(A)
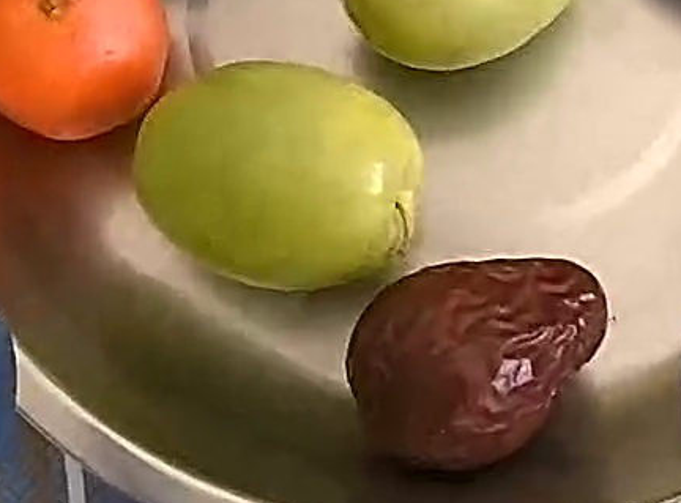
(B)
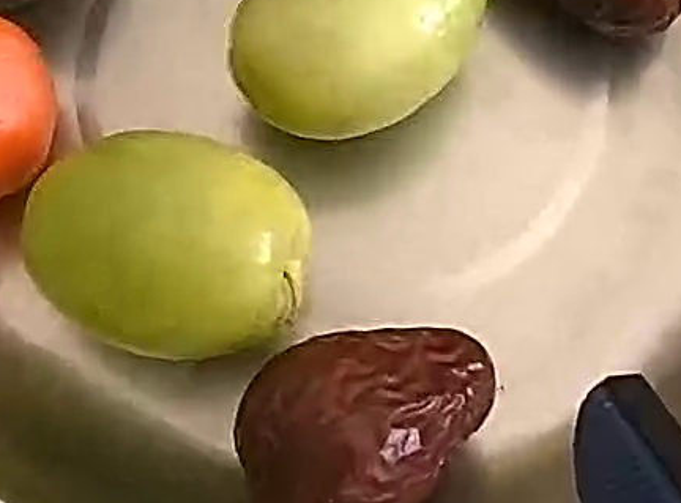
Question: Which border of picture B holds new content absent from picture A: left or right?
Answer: right

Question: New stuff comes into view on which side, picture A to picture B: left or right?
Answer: right

